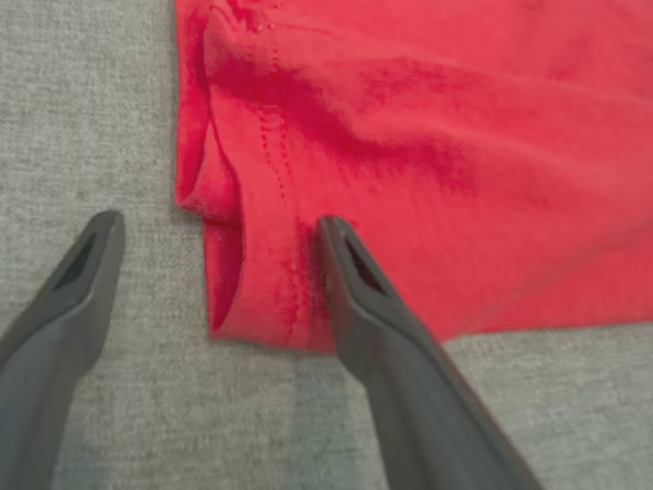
**Which is at a greater distance from the camera, the spot at 27,137 or the spot at 487,264?**
That's the spot at 487,264.

**Which one's nearer, the spot at 31,190 or the spot at 606,393?**
The spot at 31,190 is closest.

**What's the depth to the spot at 86,43? A rough figure will do.**
Its depth is about 105 millimeters.

**depth of the spot at 133,123
A rough figure will do.**
102 millimeters.

**How far away from the viewer does the spot at 259,392 sit? A rough figure will do.**
94 millimeters from the camera.

**Straight-line distance, the spot at 86,43 to the spot at 259,392? A rough figure will do.**
Roughly 91 millimeters in a straight line.

**Please determine how far apart the spot at 487,264 and the spot at 133,123 are. A rough figure will do.**
86 millimeters

